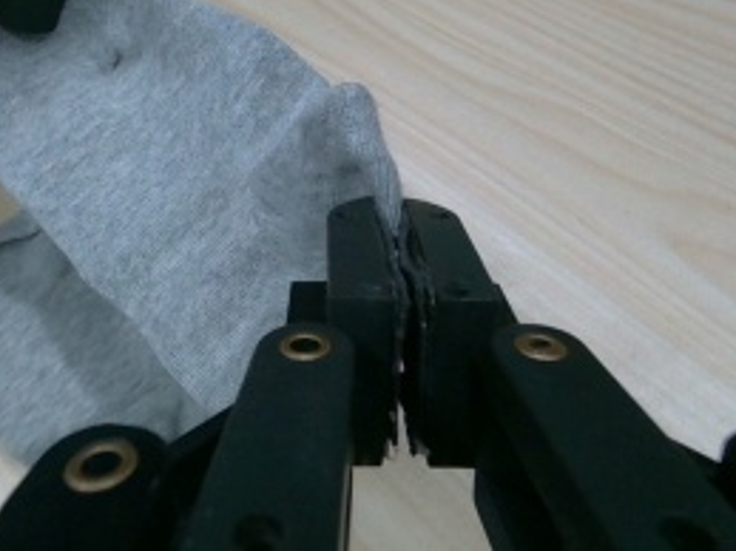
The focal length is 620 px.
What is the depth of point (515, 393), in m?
0.06
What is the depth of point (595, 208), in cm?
21.1
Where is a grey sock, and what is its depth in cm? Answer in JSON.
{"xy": [169, 140], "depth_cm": 16.2}
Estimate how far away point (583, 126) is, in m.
0.23
